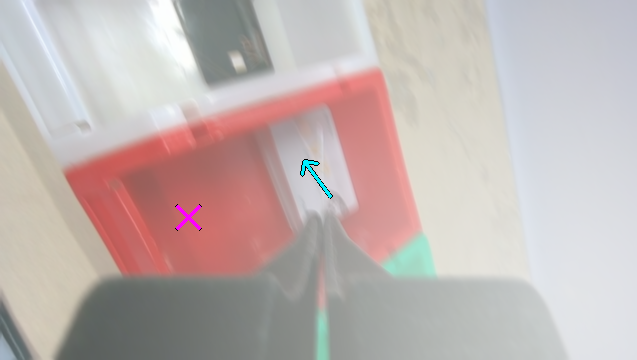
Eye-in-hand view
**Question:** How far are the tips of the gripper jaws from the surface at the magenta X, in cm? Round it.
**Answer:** approx. 11 cm

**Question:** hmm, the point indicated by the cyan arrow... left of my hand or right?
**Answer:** left

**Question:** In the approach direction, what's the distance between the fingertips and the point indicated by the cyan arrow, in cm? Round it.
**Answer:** approx. 8 cm

